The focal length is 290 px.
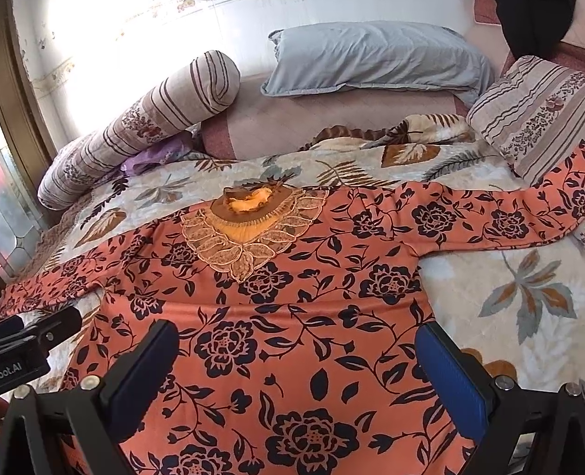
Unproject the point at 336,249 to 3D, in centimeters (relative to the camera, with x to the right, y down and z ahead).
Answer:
(6.2, 1.8, 40.0)

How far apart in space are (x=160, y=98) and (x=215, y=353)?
1.834 feet

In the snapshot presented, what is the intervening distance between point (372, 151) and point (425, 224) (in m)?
0.269

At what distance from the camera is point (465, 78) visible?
540 millimetres

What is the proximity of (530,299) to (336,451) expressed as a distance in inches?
11.47

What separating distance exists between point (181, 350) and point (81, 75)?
1.250 m

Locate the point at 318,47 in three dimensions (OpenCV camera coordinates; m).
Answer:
(0.058, -0.435, 0.546)

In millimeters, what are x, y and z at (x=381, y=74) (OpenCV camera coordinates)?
(208, -383, 568)

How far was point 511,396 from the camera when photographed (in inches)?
2.07

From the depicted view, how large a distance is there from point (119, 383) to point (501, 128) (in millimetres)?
728

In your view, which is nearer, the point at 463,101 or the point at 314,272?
the point at 314,272

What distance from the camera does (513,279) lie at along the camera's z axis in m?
0.291

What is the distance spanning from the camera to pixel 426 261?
357 mm

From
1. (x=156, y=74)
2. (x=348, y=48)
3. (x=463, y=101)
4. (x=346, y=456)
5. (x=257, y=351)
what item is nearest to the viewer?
(x=346, y=456)

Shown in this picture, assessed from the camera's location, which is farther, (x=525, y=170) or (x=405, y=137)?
(x=405, y=137)

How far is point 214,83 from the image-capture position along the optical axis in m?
0.555

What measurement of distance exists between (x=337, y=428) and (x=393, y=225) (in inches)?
11.71

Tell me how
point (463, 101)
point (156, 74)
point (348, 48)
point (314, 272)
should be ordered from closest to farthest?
point (314, 272), point (348, 48), point (463, 101), point (156, 74)

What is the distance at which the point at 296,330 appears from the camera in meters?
0.297

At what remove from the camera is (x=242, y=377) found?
26.5cm

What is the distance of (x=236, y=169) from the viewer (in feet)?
2.233

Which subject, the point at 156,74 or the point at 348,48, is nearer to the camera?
the point at 348,48

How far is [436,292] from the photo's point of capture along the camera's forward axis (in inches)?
12.42
